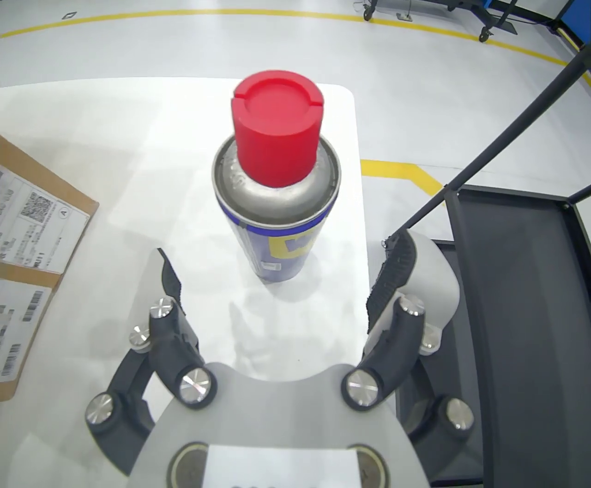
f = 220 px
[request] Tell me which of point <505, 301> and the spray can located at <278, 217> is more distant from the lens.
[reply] point <505, 301>
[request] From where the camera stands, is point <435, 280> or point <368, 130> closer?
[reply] point <435, 280>
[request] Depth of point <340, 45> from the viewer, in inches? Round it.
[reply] 59 inches
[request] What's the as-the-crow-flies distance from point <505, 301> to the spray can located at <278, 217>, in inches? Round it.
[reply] 22 inches
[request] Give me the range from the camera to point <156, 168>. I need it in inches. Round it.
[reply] 11 inches
